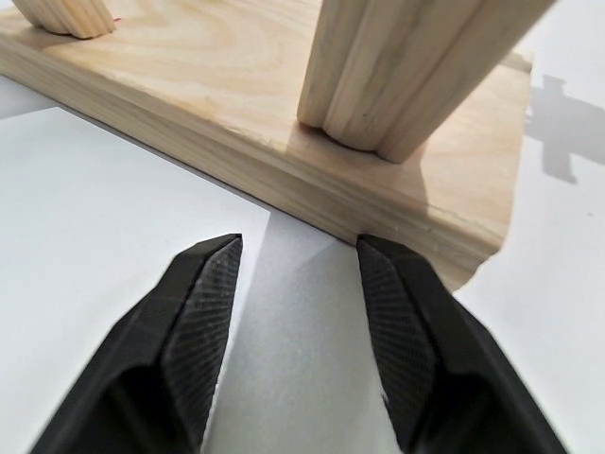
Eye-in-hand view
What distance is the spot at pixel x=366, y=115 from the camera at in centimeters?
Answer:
7.9
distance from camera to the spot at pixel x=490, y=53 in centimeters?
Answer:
6.1
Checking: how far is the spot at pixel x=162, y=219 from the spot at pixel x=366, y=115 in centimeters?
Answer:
8.7
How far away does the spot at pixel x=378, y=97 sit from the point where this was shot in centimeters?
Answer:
7.4
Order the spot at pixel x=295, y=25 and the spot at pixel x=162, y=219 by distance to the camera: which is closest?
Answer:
spot at pixel x=162, y=219
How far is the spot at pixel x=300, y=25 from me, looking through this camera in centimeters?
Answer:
14.2
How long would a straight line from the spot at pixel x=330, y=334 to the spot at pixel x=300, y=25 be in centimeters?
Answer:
14.6
